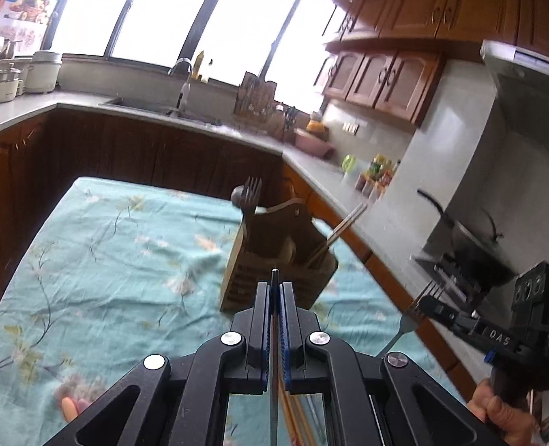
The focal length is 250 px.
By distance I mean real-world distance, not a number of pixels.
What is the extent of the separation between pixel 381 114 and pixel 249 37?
1281mm

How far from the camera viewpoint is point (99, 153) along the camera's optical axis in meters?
1.193

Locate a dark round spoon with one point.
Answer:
(237, 194)

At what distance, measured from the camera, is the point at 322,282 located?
1.278 feet

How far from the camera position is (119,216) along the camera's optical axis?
480mm

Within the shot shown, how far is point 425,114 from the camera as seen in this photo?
3.276ft

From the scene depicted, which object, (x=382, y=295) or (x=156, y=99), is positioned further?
(x=156, y=99)

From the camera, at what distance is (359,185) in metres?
1.466

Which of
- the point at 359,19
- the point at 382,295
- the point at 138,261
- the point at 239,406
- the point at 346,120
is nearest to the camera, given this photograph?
the point at 239,406

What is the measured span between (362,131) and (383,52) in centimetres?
65.5

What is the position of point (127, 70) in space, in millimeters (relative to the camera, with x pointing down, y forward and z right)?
(-1176, 1408, -1121)

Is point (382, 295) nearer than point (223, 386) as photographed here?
No

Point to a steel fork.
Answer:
(409, 320)

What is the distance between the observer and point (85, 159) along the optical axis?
117.4 centimetres

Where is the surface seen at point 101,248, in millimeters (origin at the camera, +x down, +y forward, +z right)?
(47, 384, -321)

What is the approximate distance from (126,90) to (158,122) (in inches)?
28.17

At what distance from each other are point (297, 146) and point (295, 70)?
743mm

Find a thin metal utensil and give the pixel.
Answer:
(273, 394)

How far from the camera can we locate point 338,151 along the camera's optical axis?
1.987 m

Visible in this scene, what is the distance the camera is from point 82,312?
0.264 metres
